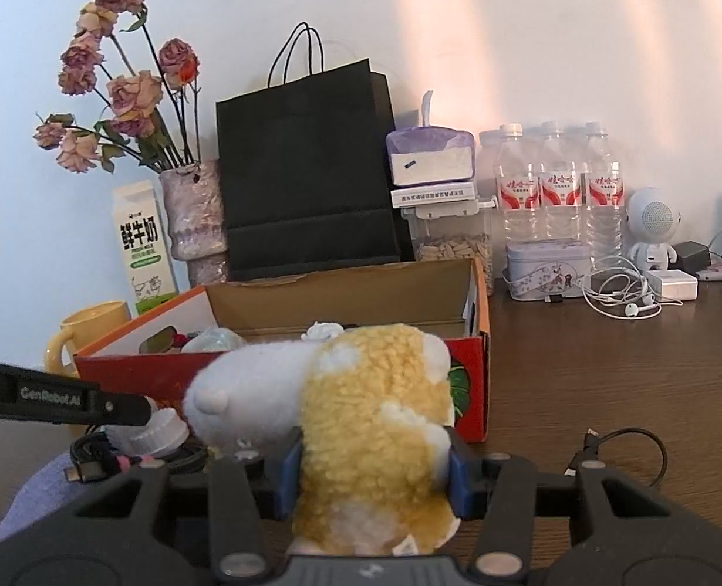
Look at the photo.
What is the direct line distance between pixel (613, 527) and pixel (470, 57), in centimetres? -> 66.9 cm
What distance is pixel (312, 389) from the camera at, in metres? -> 0.140 m
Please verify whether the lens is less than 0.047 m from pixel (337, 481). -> No
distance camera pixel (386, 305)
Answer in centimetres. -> 47.7 cm
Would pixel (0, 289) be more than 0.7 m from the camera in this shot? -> Yes
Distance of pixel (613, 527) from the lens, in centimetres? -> 5.6 cm
